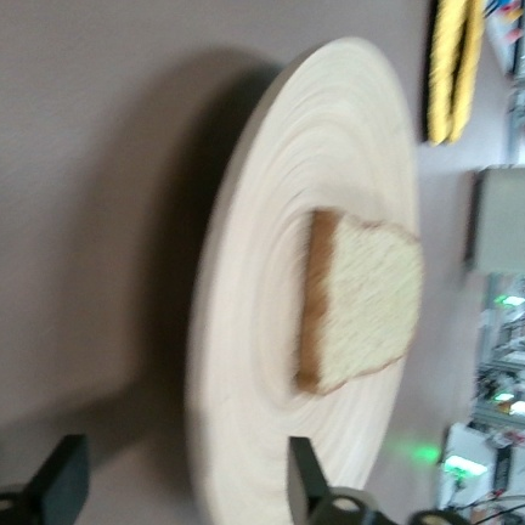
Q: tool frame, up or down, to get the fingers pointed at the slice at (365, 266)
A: Up
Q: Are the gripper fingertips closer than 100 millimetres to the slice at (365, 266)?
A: No
